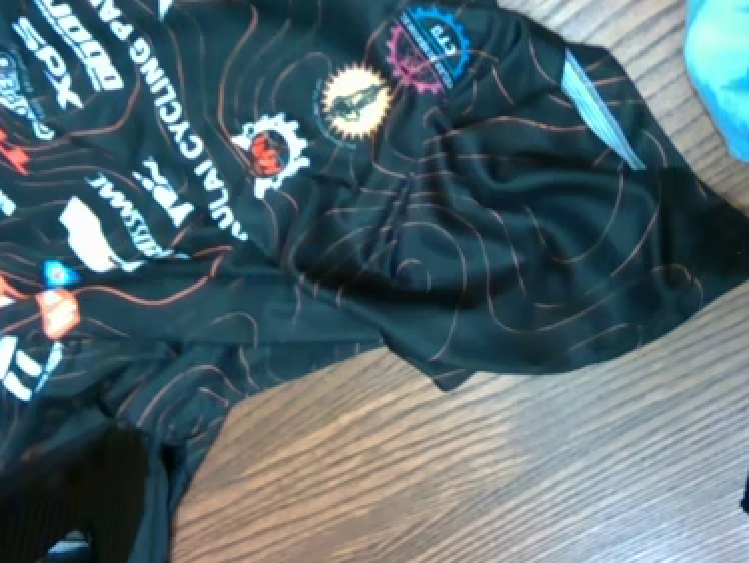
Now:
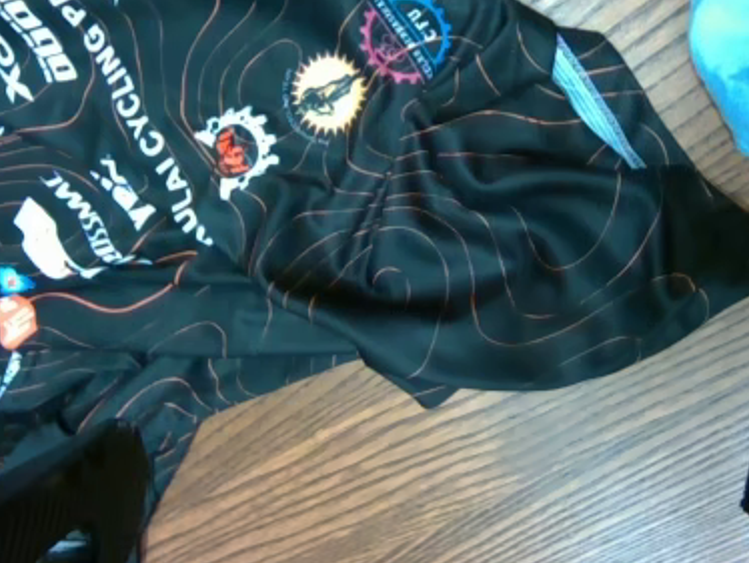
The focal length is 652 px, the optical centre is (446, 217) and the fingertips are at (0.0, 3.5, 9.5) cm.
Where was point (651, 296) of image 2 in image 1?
[651, 286]
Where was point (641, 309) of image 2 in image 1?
[642, 298]
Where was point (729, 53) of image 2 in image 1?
[720, 66]
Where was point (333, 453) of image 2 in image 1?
[355, 436]
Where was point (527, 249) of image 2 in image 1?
[538, 243]
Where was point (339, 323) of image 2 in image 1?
[366, 311]
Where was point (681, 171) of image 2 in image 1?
[678, 172]
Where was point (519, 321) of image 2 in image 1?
[530, 309]
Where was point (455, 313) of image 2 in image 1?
[472, 302]
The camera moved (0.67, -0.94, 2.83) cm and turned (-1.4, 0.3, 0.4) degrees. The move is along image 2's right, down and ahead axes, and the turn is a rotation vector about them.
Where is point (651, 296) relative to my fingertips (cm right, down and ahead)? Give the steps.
Same point in image 1: (651, 286)
Lens distortion: small
Without the rotation = (651, 286) rotated by (1.4, -0.3, -0.4) degrees = (647, 268)
Parallax in y = 268 - 296 = -28 px
Pixels from centre = 268 - 217 = 51 px
Depth = (focal length × move down - pixels from centre × move ahead) / parallax = (652 × (-0.94) - 51 × 2.83) / (-28) = (-612.88 - 144.33) / (-28) = -757.21 / (-28) = 27.0 cm
Right of the camera = (x - centre x) × depth / focal length = (651 - 446) × 27.0 / 652 = 8.5 cm
Down from the camera = (y - centre y) × depth / focal length = (296 - 217) × 27.0 / 652 = 3.3 cm
From the fingertips = (right, down, depth) - fingertips = (8.5, 3.3, 27.0) - (0.0, 3.5, 9.5) = (8.5, -0.2, 17.5) cm
Between the fingers? no
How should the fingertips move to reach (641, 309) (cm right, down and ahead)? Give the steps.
Same point in image 1: (642, 298)
Lens distortion: small
Without the rotation = (642, 298) rotated by (1.4, -0.3, -0.4) degrees = (638, 280)
Parallax in y = 280 - 309 = -29 px
Pixels from centre = 280 - 217 = 63 px
Depth = (focal length × move down - pixels from centre × move ahead) / parallax = (652 × (-0.94) - 63 × 2.83) / (-29) = (-612.88 - 178.29) / (-29) = -791.17 / (-29) = 27.3 cm
Right of the camera = (x - centre x) × depth / focal length = (641 - 446) × 27.3 / 652 = 8.2 cm
Down from the camera = (y - centre y) × depth / focal length = (309 - 217) × 27.3 / 652 = 3.9 cm
From the fingertips = (right, down, depth) - fingertips = (8.2, 3.9, 27.3) - (0.0, 3.5, 9.5) = (8.2, 0.4, 17.8) cm
Between the fingers? no
